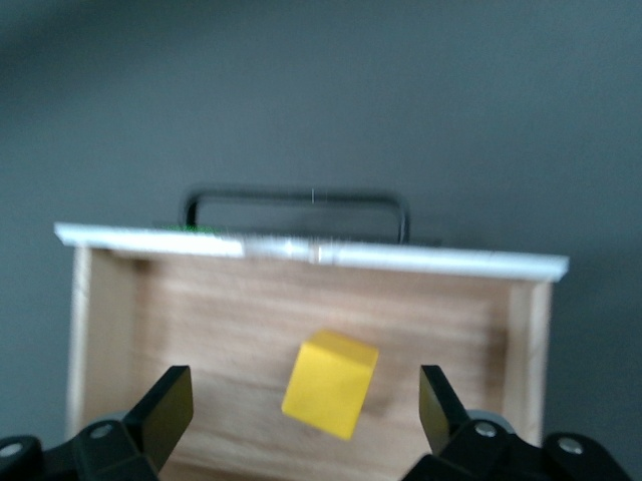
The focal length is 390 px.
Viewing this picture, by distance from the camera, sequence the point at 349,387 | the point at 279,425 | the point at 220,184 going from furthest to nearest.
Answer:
the point at 220,184 → the point at 279,425 → the point at 349,387

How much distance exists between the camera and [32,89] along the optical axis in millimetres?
453

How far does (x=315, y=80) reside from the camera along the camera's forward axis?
0.39 meters

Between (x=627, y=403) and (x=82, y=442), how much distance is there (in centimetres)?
44.7

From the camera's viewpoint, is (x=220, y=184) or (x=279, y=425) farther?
(x=220, y=184)

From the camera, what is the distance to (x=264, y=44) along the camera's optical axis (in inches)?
15.59

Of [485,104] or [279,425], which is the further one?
[485,104]

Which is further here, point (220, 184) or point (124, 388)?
point (220, 184)

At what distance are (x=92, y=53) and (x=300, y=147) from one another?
10.48 inches

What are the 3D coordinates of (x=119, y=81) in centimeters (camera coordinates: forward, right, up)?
(43.0, -22.8, 18.0)

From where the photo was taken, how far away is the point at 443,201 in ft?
1.24

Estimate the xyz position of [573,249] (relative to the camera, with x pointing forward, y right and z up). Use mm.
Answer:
(359, 232, -7)

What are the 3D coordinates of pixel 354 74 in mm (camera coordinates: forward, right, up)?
(382, 30, 165)

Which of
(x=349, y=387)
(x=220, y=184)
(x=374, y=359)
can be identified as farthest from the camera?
(x=220, y=184)

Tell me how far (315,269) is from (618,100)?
0.31 metres

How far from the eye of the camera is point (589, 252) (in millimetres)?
356

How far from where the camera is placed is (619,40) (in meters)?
0.34

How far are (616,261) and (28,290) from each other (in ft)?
2.14

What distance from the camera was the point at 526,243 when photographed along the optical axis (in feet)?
1.20

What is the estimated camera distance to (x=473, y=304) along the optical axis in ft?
0.91

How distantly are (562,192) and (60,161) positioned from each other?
54.3cm

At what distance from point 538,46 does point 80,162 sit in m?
0.50

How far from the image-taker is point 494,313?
275 millimetres
